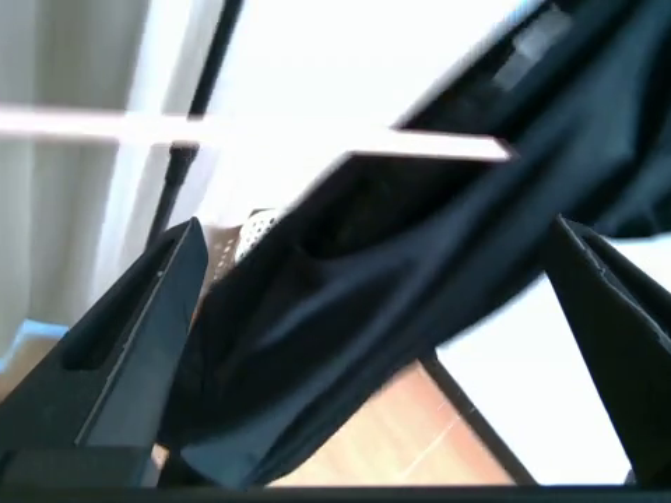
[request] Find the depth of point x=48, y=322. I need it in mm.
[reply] ~1177 mm
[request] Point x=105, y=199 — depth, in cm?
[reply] ~88.7 cm
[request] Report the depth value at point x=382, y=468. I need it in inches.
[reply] ~53.5 in
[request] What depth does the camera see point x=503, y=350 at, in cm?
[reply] ~147.8 cm
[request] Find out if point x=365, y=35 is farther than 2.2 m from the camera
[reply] Nope
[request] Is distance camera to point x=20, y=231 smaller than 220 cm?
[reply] Yep
